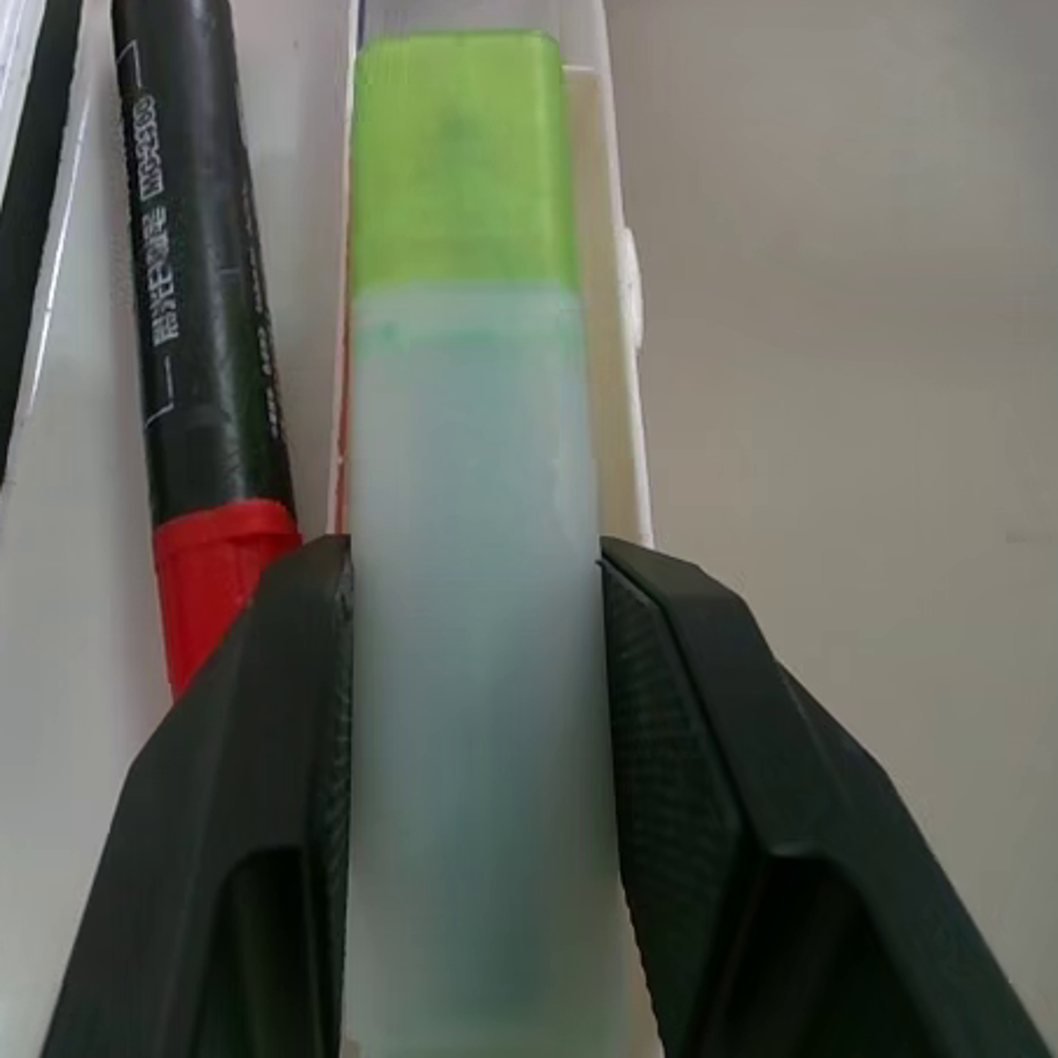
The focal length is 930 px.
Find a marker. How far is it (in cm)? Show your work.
Position in the image: (214, 427)
Edge pixels: (138, 328), (268, 312)
Size in pixels = √((268 - 138)² + (328 - 312)²) = 131 px
Real size ≈ 1.7 cm
Depth = focal length · real size / size in pixels = 930 · 1.7 / 131 = 12.1 cm
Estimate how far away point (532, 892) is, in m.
0.080
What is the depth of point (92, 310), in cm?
13.3
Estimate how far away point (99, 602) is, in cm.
11.9
